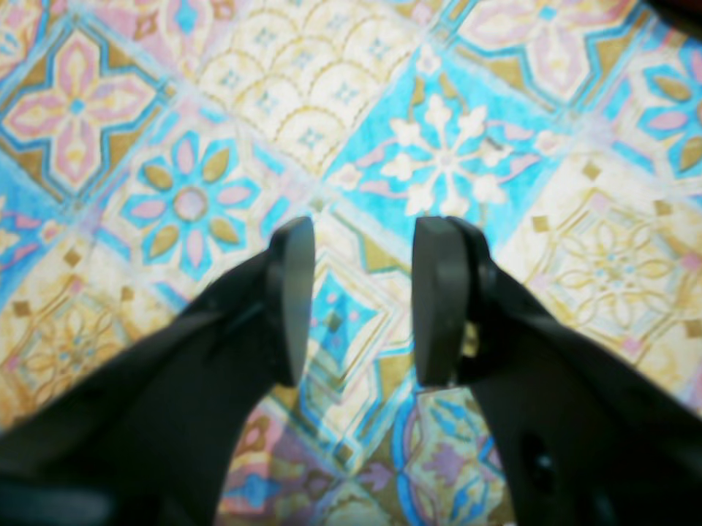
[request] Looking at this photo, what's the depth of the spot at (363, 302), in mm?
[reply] 181 mm.
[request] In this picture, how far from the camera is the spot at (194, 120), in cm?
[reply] I'd say 21.1 cm.
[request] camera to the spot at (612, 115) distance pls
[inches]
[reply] About 7.1 in.
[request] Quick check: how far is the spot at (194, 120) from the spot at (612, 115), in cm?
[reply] That's roughly 20.6 cm.
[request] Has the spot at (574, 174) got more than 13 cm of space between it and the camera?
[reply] yes
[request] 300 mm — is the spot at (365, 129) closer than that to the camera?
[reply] yes
